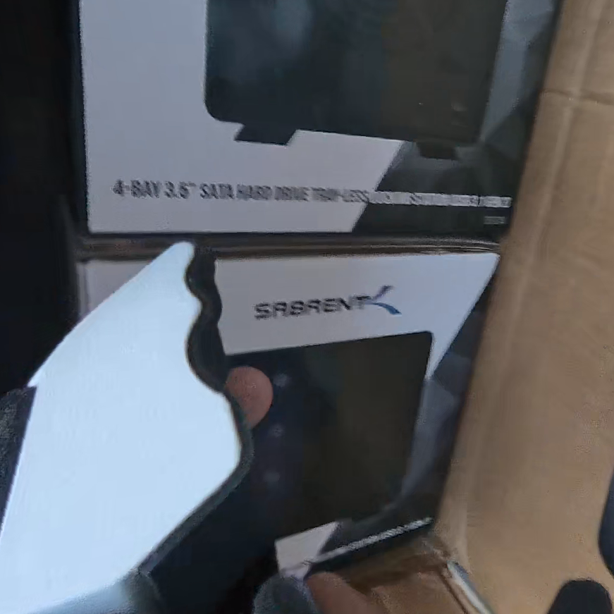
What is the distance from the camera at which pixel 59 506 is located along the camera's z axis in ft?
0.259

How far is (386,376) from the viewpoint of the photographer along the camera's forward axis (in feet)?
1.176

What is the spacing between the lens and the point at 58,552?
7.3cm

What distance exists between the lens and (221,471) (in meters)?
0.076

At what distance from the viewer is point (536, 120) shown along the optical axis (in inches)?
12.44

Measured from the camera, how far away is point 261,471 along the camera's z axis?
348 mm

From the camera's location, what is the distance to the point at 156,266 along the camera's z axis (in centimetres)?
12.0

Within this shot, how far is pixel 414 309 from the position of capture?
0.344 m
